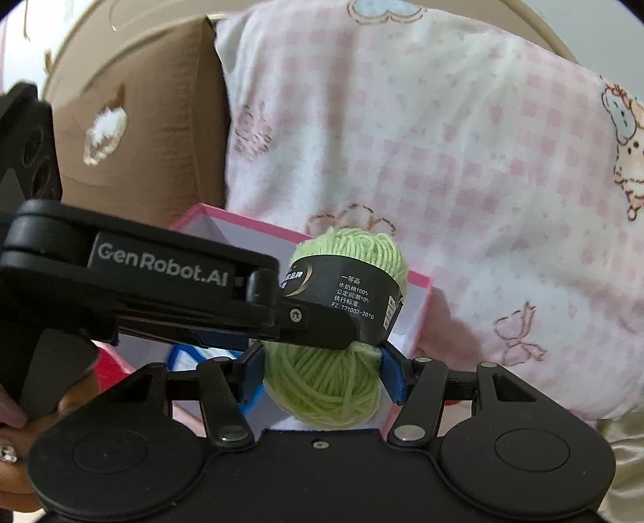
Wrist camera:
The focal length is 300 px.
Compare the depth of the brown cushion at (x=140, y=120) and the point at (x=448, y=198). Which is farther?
The brown cushion at (x=140, y=120).
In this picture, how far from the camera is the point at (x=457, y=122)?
Around 22.4 cm.
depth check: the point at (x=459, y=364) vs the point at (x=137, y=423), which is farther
The point at (x=459, y=364) is more distant.
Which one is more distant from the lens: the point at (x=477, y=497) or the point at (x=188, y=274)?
The point at (x=188, y=274), by depth.
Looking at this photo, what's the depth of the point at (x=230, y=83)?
31.6 cm from the camera.
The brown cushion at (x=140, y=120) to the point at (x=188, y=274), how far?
Around 41.1 cm.
